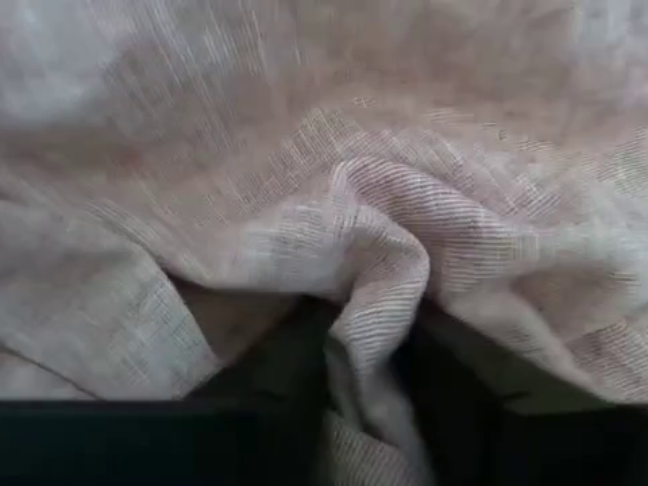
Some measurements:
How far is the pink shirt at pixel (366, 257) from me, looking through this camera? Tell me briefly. Estimated at 94 millimeters.
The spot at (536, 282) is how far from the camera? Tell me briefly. Maybe 107 millimeters.
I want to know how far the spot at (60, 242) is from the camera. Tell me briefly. Approximately 92 millimeters.
